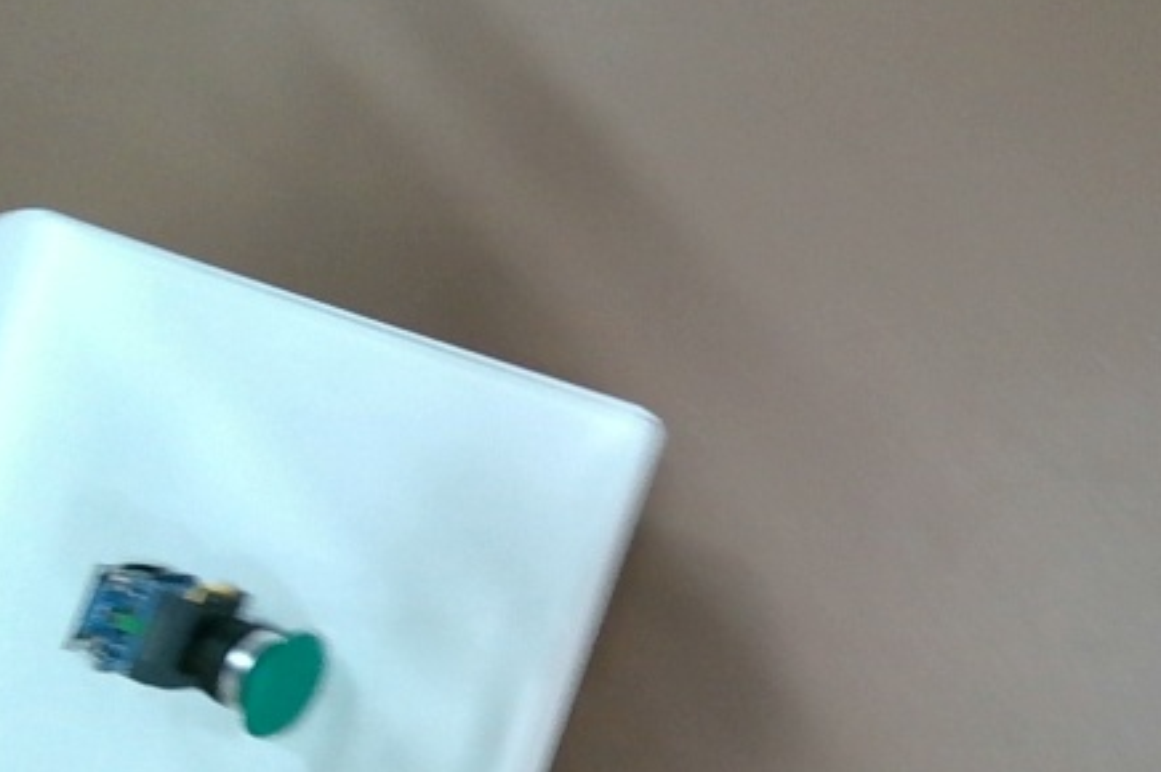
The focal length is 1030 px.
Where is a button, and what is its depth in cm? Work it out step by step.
Position in the image: (198, 642)
Edges: (85, 594), (316, 691)
Size in the image = sqrt((316 - 85)**2 + (691 - 594)**2) = 251 px
Actual size ~ 8.6 cm
Distance from the camera = focal length * actual size / size in the image = 1030 * 8.6 / 251 = 35.3 cm
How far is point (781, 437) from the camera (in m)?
0.431
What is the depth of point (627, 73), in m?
0.443
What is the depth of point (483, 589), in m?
0.359
